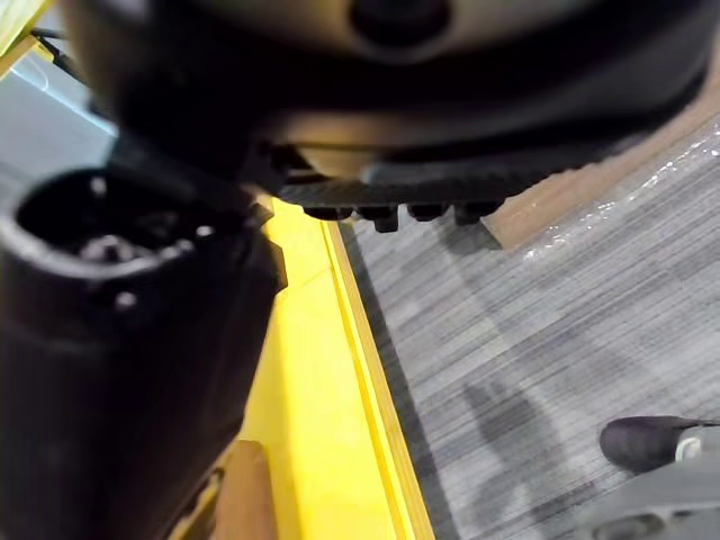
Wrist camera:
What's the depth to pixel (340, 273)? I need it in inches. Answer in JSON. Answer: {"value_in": 23.7}
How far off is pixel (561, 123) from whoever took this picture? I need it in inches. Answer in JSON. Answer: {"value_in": 2.7}
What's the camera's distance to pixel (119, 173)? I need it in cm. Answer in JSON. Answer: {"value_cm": 7.6}
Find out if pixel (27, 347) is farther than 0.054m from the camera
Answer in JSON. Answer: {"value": true}
